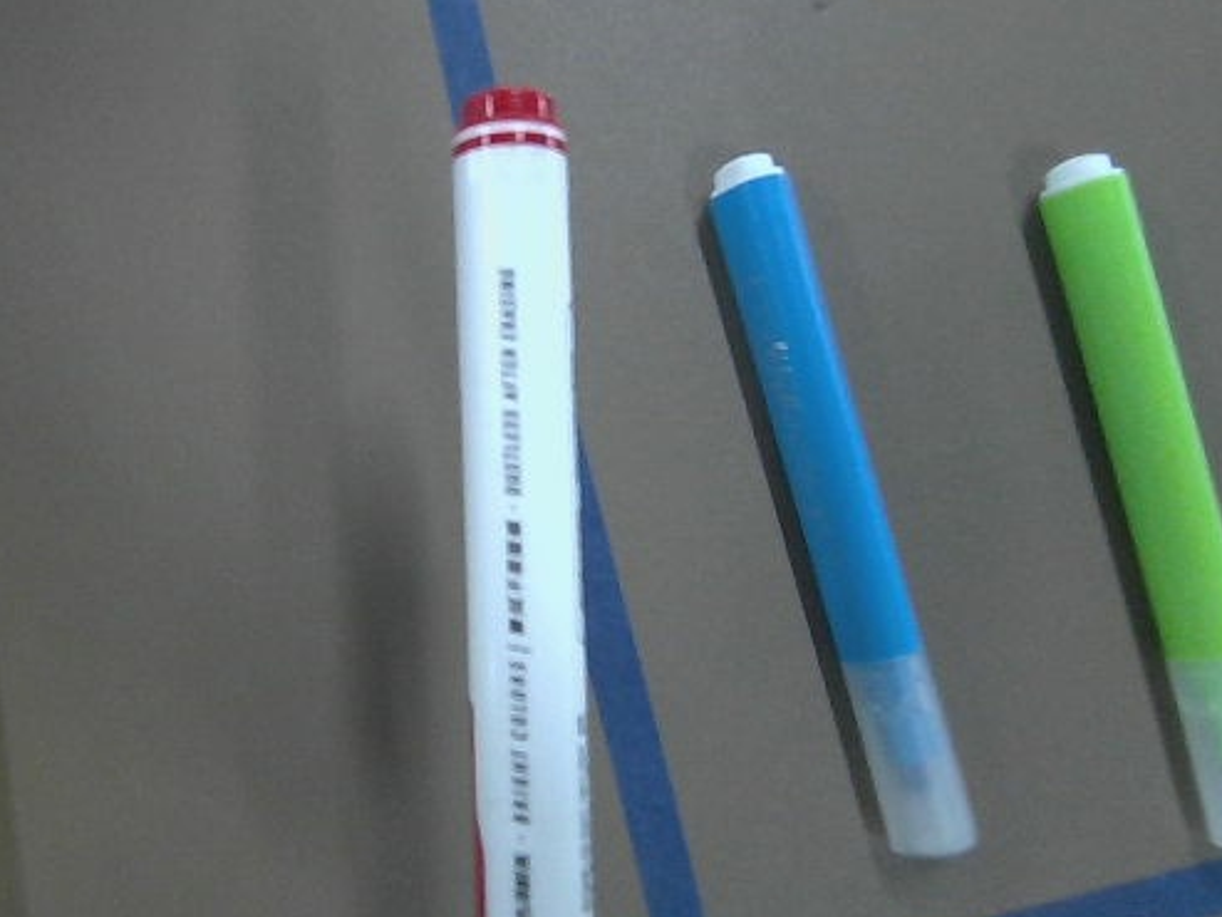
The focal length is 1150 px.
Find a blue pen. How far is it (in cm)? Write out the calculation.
Position in the image: (923, 794)
Endpoints: (739, 157), (938, 855)
Size in pixels = √((938 - 739)² + (855 - 157)²) = 726 px
True size ≈ 13.2 cm
Distance from the camera = focal length · true size / size in pixels = 1150 · 13.2 / 726 = 20.9 cm
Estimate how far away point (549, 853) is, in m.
0.140
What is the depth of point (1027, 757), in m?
0.216
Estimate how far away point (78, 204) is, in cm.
22.8
